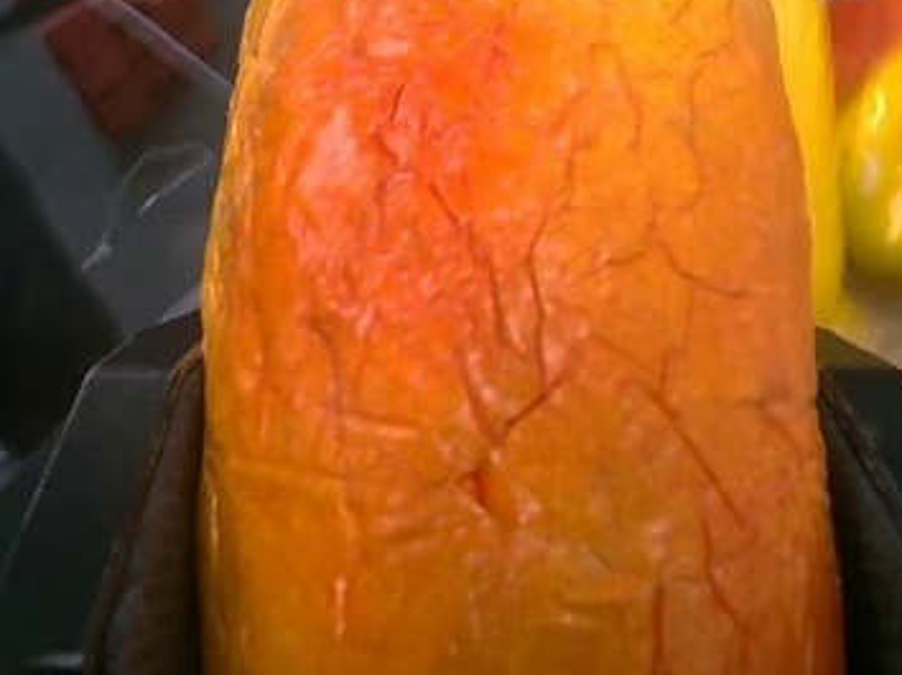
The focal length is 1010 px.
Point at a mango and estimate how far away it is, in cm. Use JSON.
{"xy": [526, 350], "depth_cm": 5.9}
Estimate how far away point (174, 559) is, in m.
0.07
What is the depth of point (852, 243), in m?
0.22
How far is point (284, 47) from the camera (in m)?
0.07
